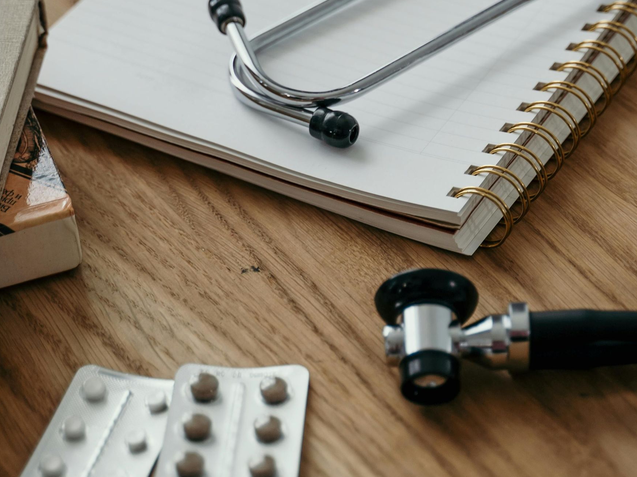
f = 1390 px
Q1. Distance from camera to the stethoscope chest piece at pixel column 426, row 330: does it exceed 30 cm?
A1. yes

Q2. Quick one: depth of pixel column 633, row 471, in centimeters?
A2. It's roughly 35.7 cm from the lens.

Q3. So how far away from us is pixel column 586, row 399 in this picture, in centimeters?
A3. Pixel column 586, row 399 sits about 36.9 cm away.

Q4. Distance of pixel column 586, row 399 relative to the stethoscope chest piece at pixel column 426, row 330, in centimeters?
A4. That's roughly 4.7 cm.

